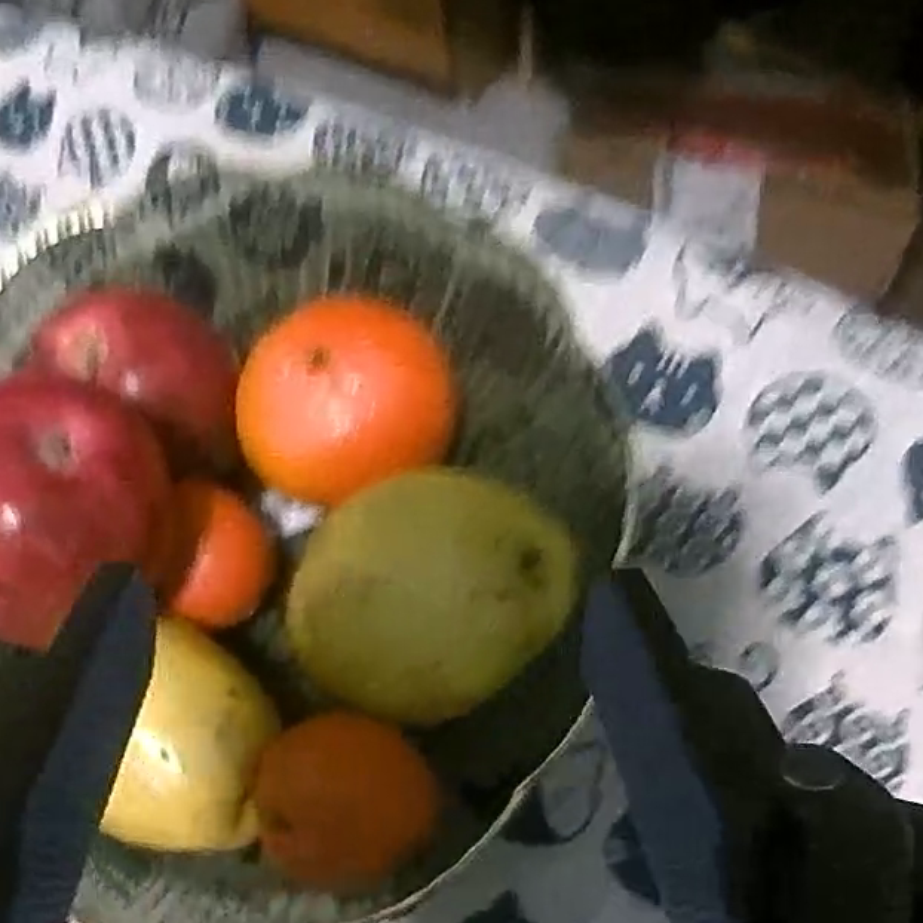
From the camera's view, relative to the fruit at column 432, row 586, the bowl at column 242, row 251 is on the left.
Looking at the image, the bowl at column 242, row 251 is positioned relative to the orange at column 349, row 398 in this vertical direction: up.
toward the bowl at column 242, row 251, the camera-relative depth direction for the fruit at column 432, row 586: farther
